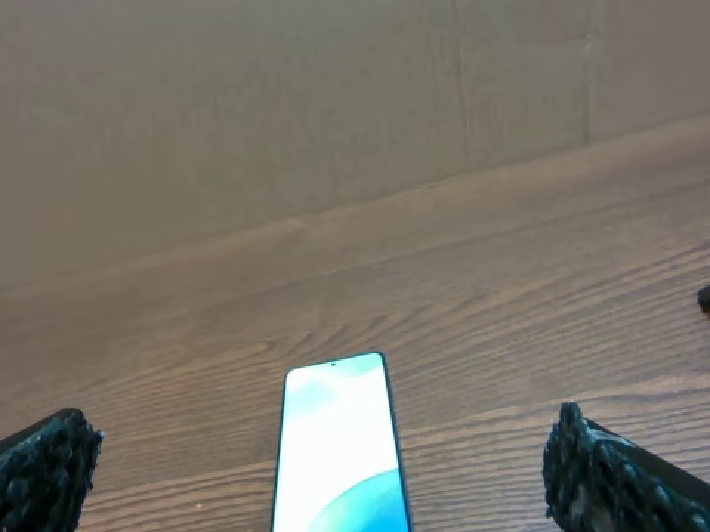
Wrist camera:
Q1. At what distance from the camera does pixel 394,157 appear (millimeters)? Answer in a sentence.
A1. The picture puts pixel 394,157 at a depth of 602 millimeters.

Q2. Between pixel 373,389 and pixel 219,367, what's closest to the camera? Answer in a sentence.
A2. Pixel 373,389 and pixel 219,367 differ in depth, and the closer of them is pixel 373,389.

Q3. Estimate depth: pixel 616,377. Use millimeters. Answer in a sentence.
A3. Seen from the camera, pixel 616,377 lies at a depth of 299 millimeters.

Q4. Estimate the distance from the camera to pixel 0,420. Use millimeters. Answer in a sentence.
A4. The picture puts pixel 0,420 at a depth of 397 millimeters.

Q5. Range to pixel 469,92 (millimeters)? Answer in a sentence.
A5. The depth at pixel 469,92 is 571 millimeters.

